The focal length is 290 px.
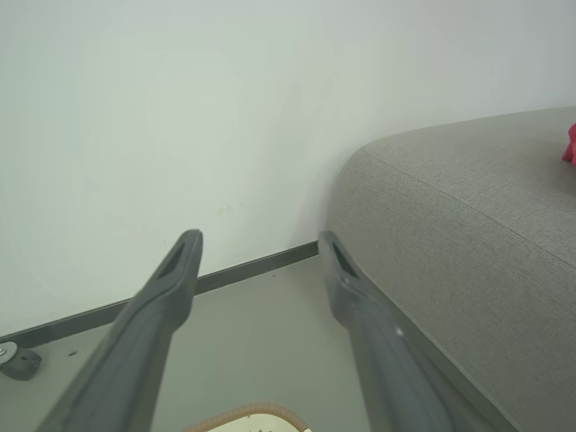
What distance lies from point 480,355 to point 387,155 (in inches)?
13.49

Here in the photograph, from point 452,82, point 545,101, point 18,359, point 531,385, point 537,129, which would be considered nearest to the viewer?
point 531,385

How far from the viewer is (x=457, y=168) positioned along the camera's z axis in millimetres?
472

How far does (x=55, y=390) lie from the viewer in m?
0.463

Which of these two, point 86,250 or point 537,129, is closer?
point 86,250

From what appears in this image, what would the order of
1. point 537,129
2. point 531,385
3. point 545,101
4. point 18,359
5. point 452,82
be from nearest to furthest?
1. point 531,385
2. point 18,359
3. point 537,129
4. point 452,82
5. point 545,101

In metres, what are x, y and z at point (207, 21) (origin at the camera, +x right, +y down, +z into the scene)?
(-0.117, -0.284, 0.422)

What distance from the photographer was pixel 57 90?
36.9cm

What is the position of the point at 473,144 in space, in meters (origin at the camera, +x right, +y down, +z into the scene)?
(0.316, -0.121, 0.530)

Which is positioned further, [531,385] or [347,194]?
[347,194]

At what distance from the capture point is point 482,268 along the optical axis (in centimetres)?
39.2

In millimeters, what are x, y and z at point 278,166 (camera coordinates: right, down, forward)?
(-21, -101, 607)

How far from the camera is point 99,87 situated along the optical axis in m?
0.393

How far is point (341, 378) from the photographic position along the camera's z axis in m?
0.532

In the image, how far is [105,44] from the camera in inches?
14.70

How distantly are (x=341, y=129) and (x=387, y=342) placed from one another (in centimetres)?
59.7

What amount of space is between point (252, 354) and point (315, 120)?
18.90 inches

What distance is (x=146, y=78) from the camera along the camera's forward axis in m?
0.417

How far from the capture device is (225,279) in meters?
0.691

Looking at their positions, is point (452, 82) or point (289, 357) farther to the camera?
point (452, 82)

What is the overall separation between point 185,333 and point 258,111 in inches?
18.43

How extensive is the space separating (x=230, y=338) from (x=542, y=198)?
55.3 centimetres

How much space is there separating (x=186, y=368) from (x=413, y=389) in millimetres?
561
